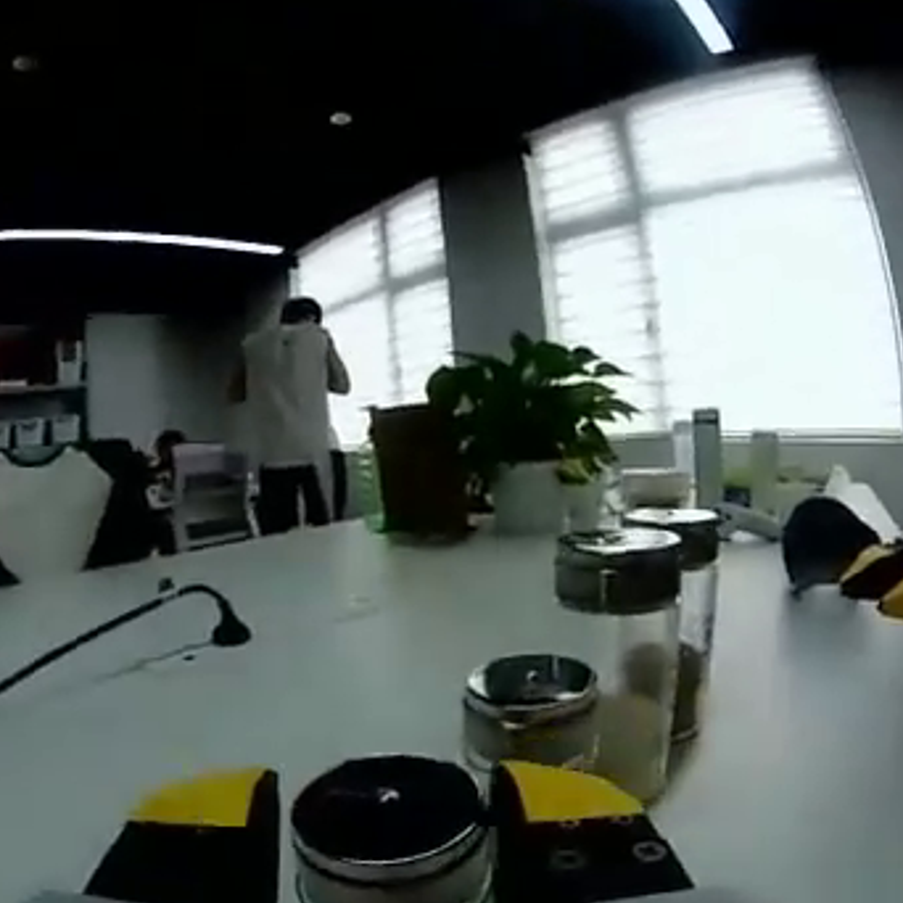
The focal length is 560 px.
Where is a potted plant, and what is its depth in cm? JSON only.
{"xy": [526, 413], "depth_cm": 94.7}
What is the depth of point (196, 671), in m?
0.43
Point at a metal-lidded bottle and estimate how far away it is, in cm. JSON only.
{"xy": [621, 576], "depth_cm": 19.7}
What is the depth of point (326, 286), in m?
4.10
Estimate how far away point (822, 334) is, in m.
1.67
